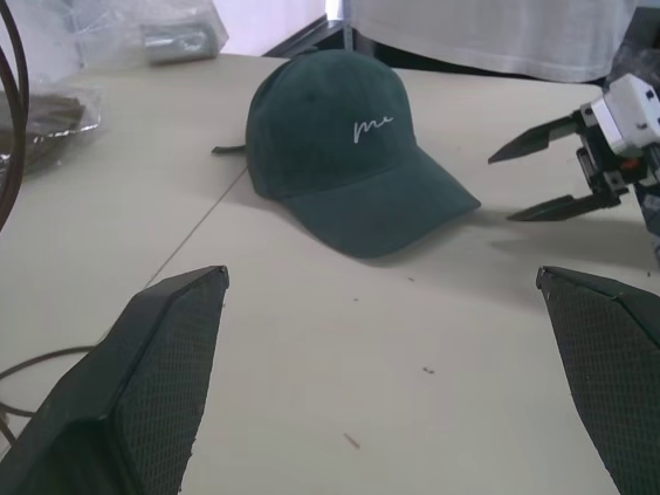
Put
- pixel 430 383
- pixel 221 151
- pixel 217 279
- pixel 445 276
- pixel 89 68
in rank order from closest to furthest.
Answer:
pixel 217 279, pixel 430 383, pixel 445 276, pixel 221 151, pixel 89 68

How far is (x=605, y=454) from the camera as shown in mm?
77

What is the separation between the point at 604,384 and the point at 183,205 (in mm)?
411

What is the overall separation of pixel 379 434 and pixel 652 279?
0.255 m

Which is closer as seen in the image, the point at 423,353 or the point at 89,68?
the point at 423,353

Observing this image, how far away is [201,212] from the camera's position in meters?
0.431

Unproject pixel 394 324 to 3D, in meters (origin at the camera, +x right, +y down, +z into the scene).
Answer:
(0.045, 0.053, 0.318)

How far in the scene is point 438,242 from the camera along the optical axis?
1.279 feet

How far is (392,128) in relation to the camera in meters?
0.416

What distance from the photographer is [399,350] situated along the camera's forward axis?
0.986 ft

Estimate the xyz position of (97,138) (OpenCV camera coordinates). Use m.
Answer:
(-0.275, -0.129, 0.551)

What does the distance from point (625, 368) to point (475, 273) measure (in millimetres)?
292

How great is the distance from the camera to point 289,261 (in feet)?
1.236

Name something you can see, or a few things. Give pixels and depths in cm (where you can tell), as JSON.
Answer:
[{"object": "pale table", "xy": [353, 404]}, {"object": "green cap", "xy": [342, 152], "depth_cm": 40.1}]

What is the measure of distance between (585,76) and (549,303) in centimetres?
72.6

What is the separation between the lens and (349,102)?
401 mm

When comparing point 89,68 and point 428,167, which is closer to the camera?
point 428,167

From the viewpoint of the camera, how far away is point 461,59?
0.713m
